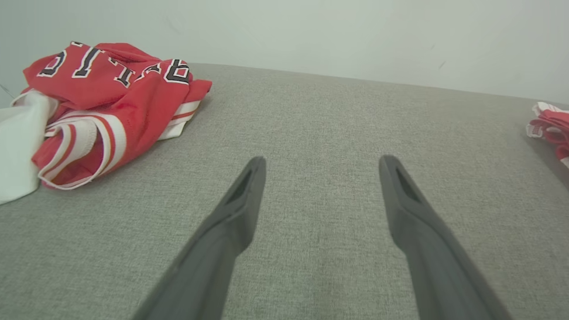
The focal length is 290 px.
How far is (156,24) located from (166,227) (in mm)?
550

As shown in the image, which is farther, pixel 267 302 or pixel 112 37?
pixel 112 37

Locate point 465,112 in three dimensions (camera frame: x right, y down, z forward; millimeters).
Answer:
(238, -64, 345)

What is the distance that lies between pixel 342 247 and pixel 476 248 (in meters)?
0.10

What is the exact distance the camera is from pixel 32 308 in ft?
0.57

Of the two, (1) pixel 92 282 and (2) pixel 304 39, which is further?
(2) pixel 304 39

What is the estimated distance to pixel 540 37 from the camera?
50.7 cm

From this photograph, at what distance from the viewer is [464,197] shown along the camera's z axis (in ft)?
0.73

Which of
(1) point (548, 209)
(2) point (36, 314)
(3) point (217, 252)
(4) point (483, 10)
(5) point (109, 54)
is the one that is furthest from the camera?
(4) point (483, 10)

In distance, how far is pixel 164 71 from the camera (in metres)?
0.29

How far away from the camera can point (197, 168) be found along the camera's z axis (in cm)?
25.0

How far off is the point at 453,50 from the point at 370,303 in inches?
23.01

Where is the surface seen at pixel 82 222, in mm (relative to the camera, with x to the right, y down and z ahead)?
(-143, 44, 213)

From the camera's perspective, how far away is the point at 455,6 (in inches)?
19.93

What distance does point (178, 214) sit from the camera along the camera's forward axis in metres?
0.22

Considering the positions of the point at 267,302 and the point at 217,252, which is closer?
the point at 217,252

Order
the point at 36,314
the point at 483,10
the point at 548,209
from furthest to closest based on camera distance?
the point at 483,10, the point at 548,209, the point at 36,314

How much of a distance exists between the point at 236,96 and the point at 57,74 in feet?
0.56

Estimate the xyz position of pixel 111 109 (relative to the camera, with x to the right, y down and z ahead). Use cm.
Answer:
(-14.6, -4.3, 25.4)

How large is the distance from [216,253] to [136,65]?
12.28 inches

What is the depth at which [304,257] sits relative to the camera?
0.621 ft

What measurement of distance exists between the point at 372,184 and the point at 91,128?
226 millimetres

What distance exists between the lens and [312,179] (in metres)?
0.24
